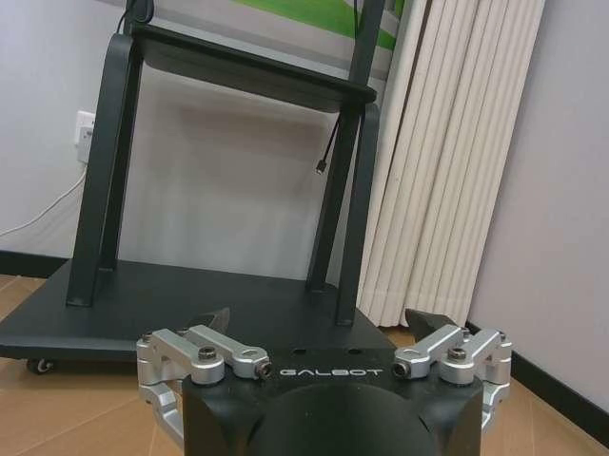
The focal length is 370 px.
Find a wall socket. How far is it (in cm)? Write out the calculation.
Location: (86, 119)
Edges: (79, 160), (86, 112)
Size in pixels = √((86 - 79)² + (160 - 112)²) = 49 px
True size ≈ 11.9 cm
Distance from the camera = focal length × true size / size in pixels = 370 × 11.9 / 49 = 89.9 cm
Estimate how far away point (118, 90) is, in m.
0.669
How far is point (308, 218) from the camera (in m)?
1.081
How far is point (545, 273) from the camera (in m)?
0.903
